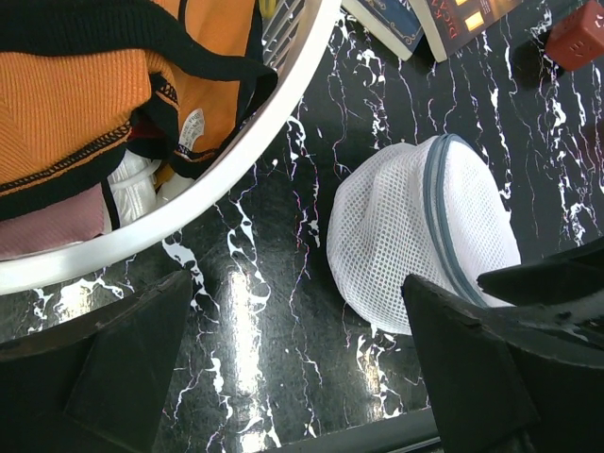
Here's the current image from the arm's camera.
The camera depth at the surface at (476, 212) is 30.1 centimetres.
The camera depth at the surface at (330, 15) is 20.4 centimetres.
The camera depth at the surface at (255, 222) is 33.7 centimetres.
The camera depth at the surface at (288, 135) is 36.0 centimetres.
The camera depth at the surface at (455, 92) is 45.1 centimetres.
The camera depth at the surface at (130, 244) is 15.2 centimetres.
Relative to the camera, the surface at (548, 174) sits at a depth of 49.7 centimetres.
